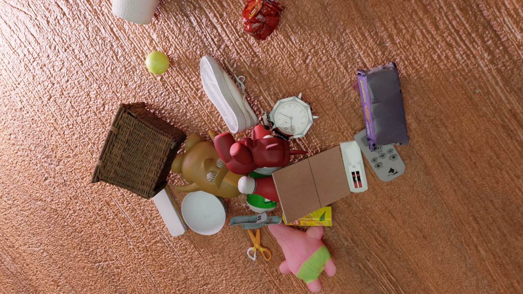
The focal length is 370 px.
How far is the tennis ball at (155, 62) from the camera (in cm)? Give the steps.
Endpoints: (144, 62), (169, 62)
Physical size ≈ 7.1 cm
Size in pixels = 169 - 144 = 25 px
Distance = focal length * physical size / size in pixels = 370 * 7.1 / 25 = 105.1 cm
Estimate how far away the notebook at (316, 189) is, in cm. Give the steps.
Endpoints: (278, 197), (345, 170)
Physical size ≈ 18.8 cm
Size in pixels = sqrt((345 - 278)^2 + (197 - 170)^2) = 72 px
Distance = focal length * physical size / size in pixels = 370 * 18.8 / 72 = 96.6 cm
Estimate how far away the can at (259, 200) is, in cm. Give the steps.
Endpoints: (263, 167), (260, 213)
Physical size ≈ 12.9 cm
Size in pixels = sqrt((263 - 260)^2 + (213 - 167)^2) = 46 px
Distance = focal length * physical size / size in pixels = 370 * 12.9 / 46 = 103.8 cm
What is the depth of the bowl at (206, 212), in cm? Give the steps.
Endpoints: (181, 212), (226, 212)
Physical size ≈ 13.7 cm
Size in pixels = 226 - 181 = 45 px
Distance = focal length * physical size / size in pixels = 370 * 13.7 / 45 = 112.6 cm
